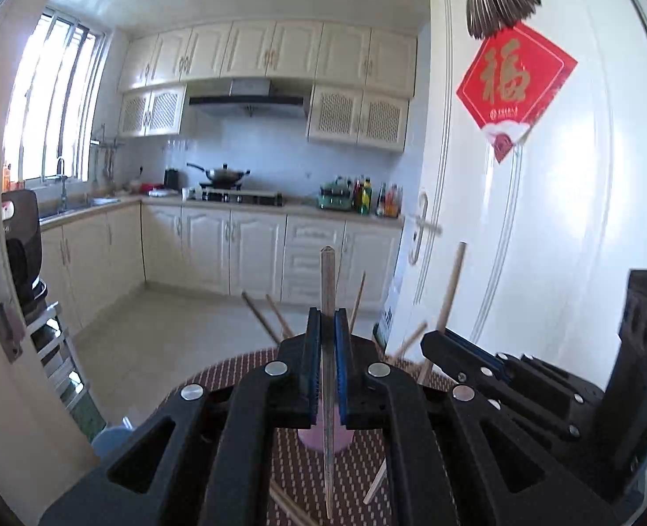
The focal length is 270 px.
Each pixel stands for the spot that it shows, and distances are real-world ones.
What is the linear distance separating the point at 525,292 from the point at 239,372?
0.569 meters

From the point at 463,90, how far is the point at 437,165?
0.857ft

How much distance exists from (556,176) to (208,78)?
224.0 centimetres

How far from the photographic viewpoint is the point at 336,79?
1677 millimetres

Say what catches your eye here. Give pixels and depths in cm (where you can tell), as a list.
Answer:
- wooden chopstick [327, 281]
- red paper sign [515, 83]: 39.6 cm
- white door [546, 242]: 39.0 cm

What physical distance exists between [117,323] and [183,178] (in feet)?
4.622

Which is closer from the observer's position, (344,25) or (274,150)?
(344,25)

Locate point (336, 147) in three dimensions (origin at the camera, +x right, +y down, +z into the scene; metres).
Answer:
(0.105, -0.964, 2.158)

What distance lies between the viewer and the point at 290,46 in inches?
61.73

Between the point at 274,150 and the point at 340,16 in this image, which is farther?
the point at 274,150

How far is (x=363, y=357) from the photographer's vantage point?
89mm

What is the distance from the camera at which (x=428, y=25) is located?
1.290m

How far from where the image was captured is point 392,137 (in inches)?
75.32

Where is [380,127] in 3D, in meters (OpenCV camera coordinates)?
(0.434, -1.036, 1.890)

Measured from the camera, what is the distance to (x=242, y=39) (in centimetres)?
152.5

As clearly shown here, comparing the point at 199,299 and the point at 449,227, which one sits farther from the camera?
the point at 199,299

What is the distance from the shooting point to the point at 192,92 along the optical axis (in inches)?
69.81

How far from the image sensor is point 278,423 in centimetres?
6.9
